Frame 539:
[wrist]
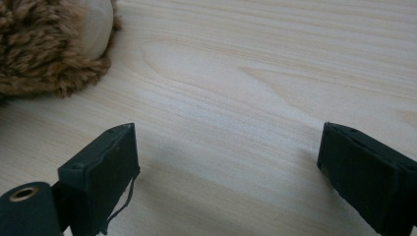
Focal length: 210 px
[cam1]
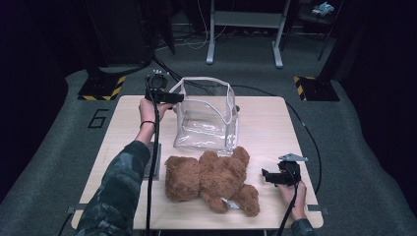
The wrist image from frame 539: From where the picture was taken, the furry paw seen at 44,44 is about 0.101 meters away.
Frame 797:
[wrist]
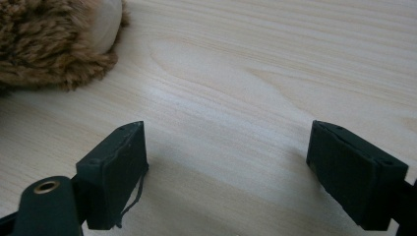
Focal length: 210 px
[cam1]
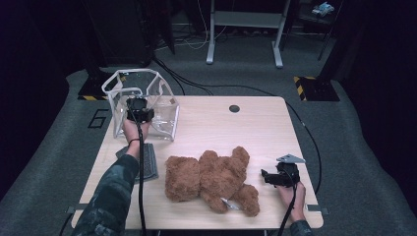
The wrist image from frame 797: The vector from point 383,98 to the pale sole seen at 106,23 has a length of 0.163 meters.
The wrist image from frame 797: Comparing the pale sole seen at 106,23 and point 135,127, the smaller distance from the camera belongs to point 135,127.
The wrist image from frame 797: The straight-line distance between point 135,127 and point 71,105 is 0.070 meters.
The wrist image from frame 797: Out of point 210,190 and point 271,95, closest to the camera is point 210,190.
